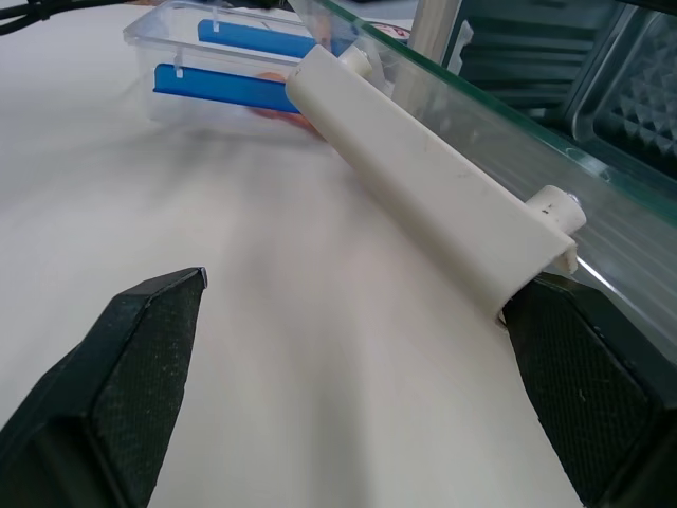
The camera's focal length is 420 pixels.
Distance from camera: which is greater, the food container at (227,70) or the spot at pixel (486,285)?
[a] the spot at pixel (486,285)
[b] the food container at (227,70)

b

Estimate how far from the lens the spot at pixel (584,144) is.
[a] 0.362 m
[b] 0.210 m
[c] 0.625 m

a

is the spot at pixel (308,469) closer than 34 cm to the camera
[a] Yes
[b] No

a

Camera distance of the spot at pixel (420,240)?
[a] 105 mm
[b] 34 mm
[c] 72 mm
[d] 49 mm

a

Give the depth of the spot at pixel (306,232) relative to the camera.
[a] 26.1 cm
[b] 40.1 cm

a

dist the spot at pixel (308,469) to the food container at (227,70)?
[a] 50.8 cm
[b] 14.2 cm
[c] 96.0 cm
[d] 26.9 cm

d

